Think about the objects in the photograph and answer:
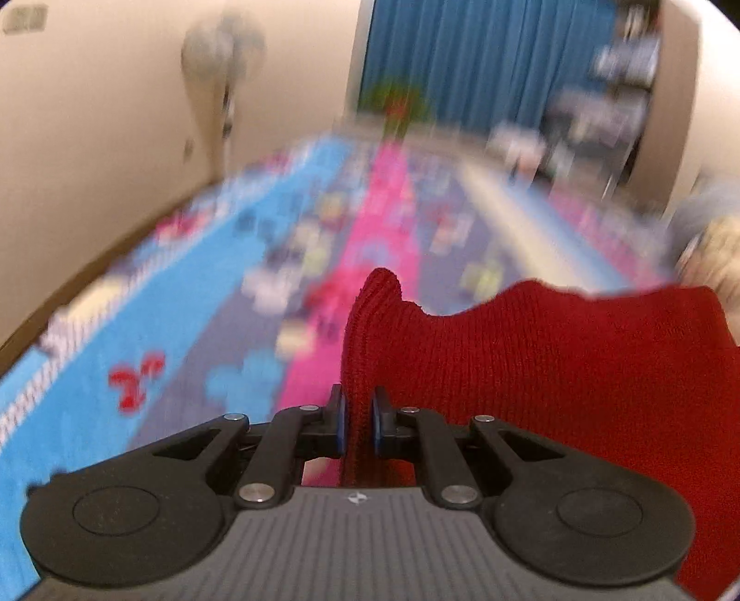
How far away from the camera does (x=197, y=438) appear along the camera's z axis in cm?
8.0

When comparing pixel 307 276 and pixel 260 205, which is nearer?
pixel 307 276

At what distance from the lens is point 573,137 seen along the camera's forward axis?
5.316ft

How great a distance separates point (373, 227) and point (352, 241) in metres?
0.081

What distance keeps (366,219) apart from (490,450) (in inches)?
23.22

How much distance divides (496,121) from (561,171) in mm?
678

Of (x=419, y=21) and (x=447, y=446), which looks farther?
(x=419, y=21)

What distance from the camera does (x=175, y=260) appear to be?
15.88 inches

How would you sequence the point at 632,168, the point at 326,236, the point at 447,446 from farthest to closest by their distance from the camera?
the point at 632,168 → the point at 326,236 → the point at 447,446

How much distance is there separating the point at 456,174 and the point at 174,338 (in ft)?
3.768

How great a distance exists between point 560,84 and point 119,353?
9.659ft

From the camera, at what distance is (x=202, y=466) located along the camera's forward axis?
0.210ft

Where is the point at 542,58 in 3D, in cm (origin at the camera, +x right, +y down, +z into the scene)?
(132.7, -182.7, 174.6)

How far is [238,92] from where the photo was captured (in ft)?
5.161

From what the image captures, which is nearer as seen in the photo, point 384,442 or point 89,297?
point 384,442

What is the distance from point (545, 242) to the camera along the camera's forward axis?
735mm

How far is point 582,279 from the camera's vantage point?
0.594m

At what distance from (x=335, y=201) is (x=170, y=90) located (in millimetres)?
1351

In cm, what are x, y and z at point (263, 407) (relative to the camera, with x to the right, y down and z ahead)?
(-7.6, 7.8, 25.5)

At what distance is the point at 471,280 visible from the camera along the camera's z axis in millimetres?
491

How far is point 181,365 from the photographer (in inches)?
10.65

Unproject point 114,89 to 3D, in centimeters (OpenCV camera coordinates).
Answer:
(-98.5, -87.7, 89.3)

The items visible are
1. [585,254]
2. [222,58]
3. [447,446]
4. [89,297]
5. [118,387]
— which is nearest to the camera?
[447,446]
